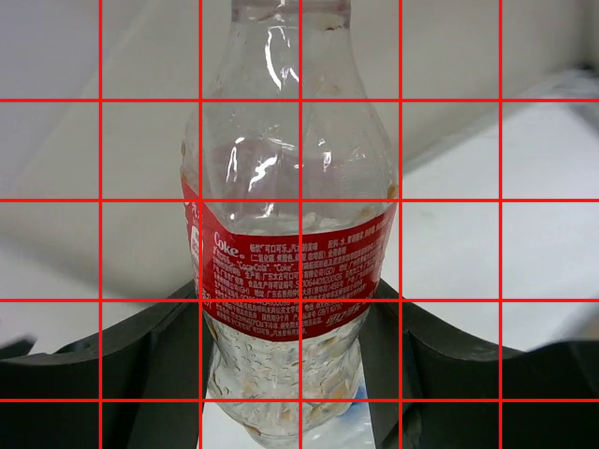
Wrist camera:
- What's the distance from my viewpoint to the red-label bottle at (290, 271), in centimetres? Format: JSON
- {"result_cm": 9.0}
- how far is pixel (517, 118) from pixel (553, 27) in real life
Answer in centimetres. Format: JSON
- {"result_cm": 15.6}
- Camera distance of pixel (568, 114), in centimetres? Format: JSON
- {"result_cm": 56.2}
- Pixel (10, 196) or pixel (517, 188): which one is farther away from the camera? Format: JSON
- {"result": "pixel (10, 196)"}
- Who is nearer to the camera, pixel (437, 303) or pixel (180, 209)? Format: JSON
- {"result": "pixel (437, 303)"}
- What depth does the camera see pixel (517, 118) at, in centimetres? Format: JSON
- {"result_cm": 61.6}
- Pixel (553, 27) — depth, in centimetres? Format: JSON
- {"result_cm": 60.1}
